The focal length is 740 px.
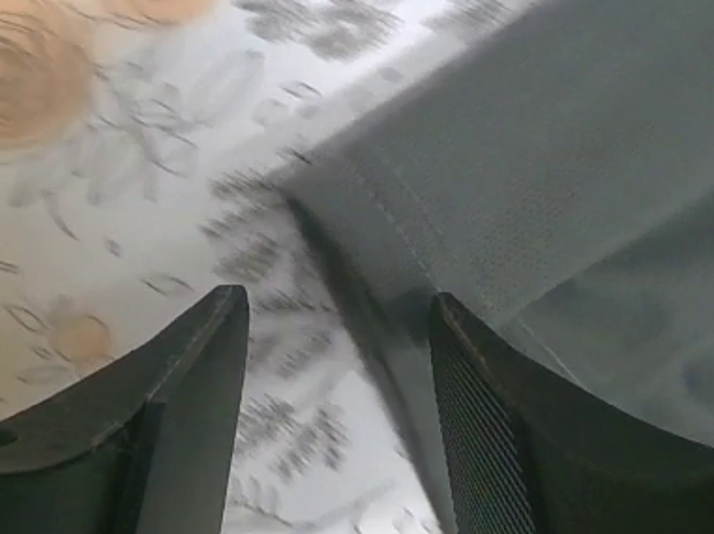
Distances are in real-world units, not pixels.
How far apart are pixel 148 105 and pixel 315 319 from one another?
6.4 cm

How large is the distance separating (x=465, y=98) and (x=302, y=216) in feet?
0.154

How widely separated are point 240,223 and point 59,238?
0.135 feet

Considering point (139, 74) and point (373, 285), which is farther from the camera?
point (373, 285)

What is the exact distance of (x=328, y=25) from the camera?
160 millimetres

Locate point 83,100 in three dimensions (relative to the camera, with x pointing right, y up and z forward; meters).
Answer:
(-0.060, 0.036, 0.157)

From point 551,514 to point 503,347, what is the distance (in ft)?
0.161

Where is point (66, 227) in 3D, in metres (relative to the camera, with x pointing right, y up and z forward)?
(-0.066, 0.009, 0.165)

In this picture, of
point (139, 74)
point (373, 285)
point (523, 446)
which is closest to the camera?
point (523, 446)

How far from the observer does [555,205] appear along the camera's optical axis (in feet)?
0.580

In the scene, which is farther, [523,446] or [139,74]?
[139,74]

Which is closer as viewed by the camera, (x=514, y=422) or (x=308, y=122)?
(x=514, y=422)

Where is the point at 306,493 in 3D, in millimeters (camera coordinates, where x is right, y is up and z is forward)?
(-13, -58, 194)

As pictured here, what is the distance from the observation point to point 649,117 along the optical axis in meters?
0.175

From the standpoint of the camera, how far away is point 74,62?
15.4cm

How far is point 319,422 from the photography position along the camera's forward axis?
0.189 meters

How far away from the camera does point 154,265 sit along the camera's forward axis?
17.0 centimetres

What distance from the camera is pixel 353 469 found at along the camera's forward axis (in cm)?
19.4

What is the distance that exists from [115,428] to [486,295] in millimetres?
118

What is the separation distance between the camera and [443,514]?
0.202m

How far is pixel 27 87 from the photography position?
154 millimetres

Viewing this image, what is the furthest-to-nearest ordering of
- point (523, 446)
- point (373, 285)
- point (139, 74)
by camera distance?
point (373, 285) → point (139, 74) → point (523, 446)

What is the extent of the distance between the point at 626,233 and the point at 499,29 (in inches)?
2.31
